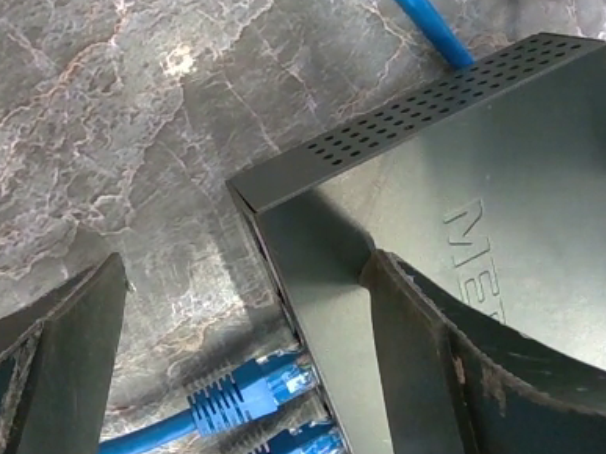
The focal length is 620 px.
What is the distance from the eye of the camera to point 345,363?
0.520 feet

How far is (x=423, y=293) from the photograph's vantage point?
0.401 ft

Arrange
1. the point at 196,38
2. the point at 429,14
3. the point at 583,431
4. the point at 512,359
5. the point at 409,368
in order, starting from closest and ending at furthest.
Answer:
1. the point at 583,431
2. the point at 512,359
3. the point at 409,368
4. the point at 196,38
5. the point at 429,14

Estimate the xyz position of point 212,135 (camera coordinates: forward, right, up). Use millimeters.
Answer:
(152, -23, 23)

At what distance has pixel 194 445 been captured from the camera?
0.182 m

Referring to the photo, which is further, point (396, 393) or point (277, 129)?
point (277, 129)

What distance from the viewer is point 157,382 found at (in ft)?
0.552

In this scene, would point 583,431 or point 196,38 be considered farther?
point 196,38

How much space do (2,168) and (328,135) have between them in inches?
3.11

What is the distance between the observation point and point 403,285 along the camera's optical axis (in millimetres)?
127

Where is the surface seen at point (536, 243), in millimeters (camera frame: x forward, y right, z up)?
(170, 62, -4)

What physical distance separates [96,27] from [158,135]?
2.9cm

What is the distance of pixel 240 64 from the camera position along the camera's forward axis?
0.149 meters

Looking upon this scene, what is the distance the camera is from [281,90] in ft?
0.513

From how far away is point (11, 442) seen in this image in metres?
0.080

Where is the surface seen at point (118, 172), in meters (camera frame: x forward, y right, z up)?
(0.144, -0.044, 0.013)

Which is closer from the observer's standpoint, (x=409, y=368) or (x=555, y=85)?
(x=409, y=368)

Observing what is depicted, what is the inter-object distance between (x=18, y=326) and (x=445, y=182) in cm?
10.1

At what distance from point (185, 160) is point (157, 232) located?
0.065ft

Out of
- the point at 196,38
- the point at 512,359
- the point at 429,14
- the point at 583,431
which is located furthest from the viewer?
the point at 429,14

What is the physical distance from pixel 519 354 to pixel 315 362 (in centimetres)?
7.0

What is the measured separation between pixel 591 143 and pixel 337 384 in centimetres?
9.1

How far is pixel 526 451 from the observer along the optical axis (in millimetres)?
70
